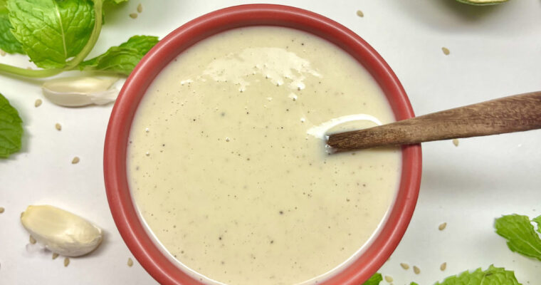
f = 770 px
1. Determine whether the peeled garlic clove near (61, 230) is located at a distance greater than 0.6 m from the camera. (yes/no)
No
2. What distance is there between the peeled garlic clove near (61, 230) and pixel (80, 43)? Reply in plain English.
Somewhere around 0.069 m.
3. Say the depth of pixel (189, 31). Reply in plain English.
The depth is 0.261 m.
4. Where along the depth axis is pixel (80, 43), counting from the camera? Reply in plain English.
0.283 m or so.
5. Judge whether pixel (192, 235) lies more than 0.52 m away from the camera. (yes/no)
No
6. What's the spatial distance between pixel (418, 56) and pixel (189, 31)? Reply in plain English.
They're about 0.091 m apart.
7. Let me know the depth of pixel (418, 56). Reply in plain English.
The camera is 0.296 m from pixel (418, 56).
